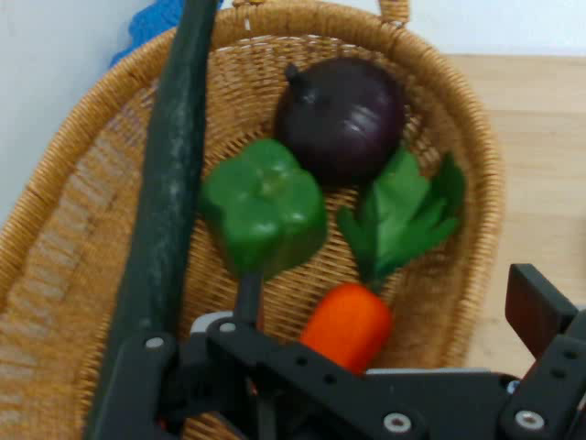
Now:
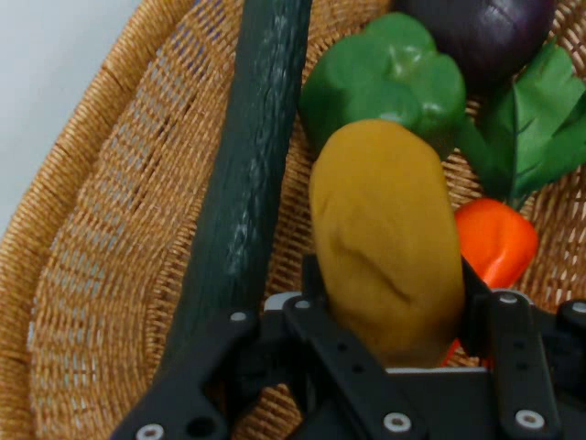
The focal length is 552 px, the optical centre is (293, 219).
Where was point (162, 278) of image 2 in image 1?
[88, 360]
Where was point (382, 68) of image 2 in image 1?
[252, 187]
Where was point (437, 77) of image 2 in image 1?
[297, 191]
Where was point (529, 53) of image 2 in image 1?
[383, 158]
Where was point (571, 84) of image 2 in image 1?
[418, 183]
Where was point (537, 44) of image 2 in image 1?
[391, 150]
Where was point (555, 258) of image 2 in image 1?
[412, 327]
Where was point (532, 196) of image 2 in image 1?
[396, 272]
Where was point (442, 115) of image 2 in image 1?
[303, 221]
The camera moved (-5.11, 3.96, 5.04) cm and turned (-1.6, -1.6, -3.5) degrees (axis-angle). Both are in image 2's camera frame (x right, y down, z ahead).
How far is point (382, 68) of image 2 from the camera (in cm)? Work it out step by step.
Match in image 1: (252, 187)
Lens distortion: small
With the camera's turn undone = (252, 187) rotated by (1.6, 1.6, 3.5) degrees = (270, 170)
Parallax in x = 270 - 382 = -112 px
Pixels from centre = 270 - 293 = -23 px
Depth = (focal length * move right - pixels from centre * move ahead) / parallax = (552 * (-5.11) - (-23) * 5.04) / (-112) = (-2820.72 - (-115.92)) / (-112) = -2704.8 / (-112) = 24.2 cm
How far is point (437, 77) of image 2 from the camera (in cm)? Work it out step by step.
Match in image 1: (297, 191)
Lens distortion: small
With the camera's turn undone = (297, 191) rotated by (1.6, 1.6, 3.5) degrees = (315, 176)
Parallax in x = 315 - 437 = -122 px
Pixels from centre = 315 - 293 = 22 px
Depth = (focal length * move right - pixels from centre * move ahead) / parallax = (552 * (-5.11) - 22 * 5.04) / (-122) = (-2820.72 - 110.88) / (-122) = -2931.6 / (-122) = 24.0 cm
